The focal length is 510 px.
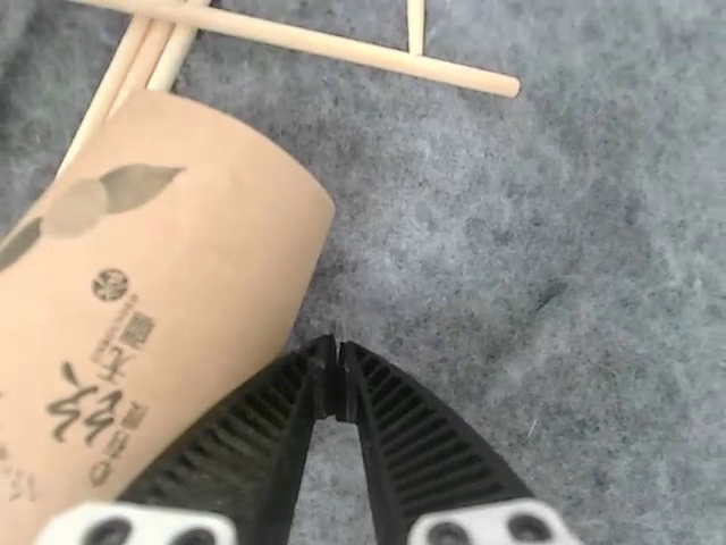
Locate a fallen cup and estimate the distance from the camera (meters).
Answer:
[148, 294], 0.088 meters

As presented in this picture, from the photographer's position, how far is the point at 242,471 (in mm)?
85

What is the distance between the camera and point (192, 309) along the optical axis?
0.09 meters

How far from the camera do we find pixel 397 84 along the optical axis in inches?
6.11

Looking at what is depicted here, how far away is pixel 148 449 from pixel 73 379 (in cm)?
1.7

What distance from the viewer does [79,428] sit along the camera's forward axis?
0.08m

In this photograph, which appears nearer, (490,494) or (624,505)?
(490,494)

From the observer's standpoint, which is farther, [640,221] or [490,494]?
[640,221]

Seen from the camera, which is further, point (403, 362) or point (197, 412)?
point (403, 362)

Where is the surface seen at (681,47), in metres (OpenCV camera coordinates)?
(0.099, -0.073, 0.166)

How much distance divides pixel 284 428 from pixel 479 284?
8.1cm

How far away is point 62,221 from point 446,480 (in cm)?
7.9

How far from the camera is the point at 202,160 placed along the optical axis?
0.315ft

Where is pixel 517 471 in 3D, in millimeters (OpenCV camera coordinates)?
(43, 59, 153)

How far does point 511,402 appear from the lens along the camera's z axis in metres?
0.15

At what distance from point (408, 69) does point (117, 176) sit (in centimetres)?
9.1

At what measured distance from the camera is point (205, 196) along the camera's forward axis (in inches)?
3.74

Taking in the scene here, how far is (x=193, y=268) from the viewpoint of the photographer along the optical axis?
0.09 metres
